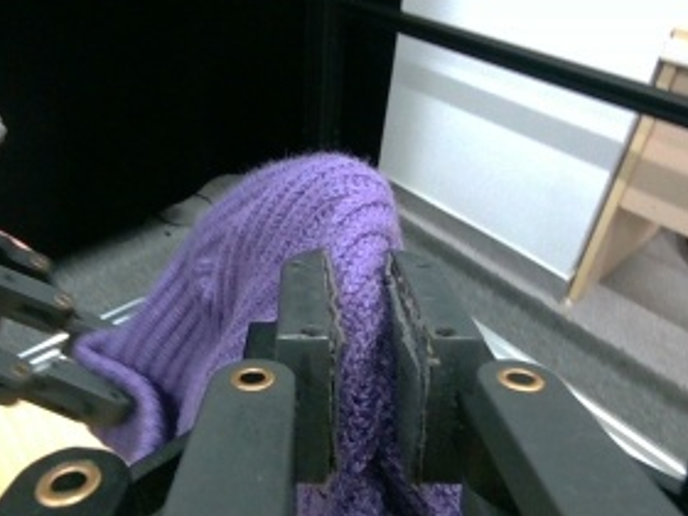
- range offset the spot at (207,173) behind the spot at (406,345): 5.3 ft
- camera depth of the spot at (455,178): 5.2 ft
- distance from the spot at (15,200) to the spot at (455,178): 4.0 ft
- distance from camera to the spot at (60,409): 0.7 ft
- larger camera distance the spot at (436,330) or the spot at (15,200): the spot at (15,200)
